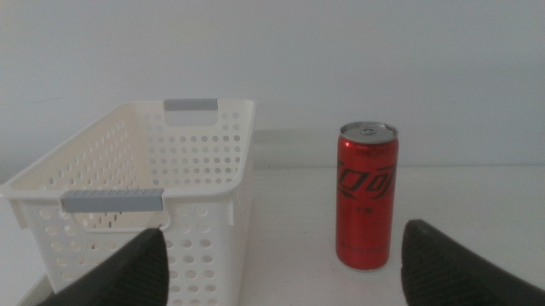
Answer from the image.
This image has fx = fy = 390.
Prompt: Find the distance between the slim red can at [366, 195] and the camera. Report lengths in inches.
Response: It's 13.9 inches away.

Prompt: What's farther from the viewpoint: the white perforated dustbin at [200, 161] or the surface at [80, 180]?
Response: The white perforated dustbin at [200, 161].

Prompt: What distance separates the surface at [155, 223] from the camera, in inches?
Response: Around 11.9 inches.

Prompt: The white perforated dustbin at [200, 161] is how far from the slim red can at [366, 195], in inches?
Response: ~10.7 inches

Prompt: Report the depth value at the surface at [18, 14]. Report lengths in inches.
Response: Close to 22.0 inches.

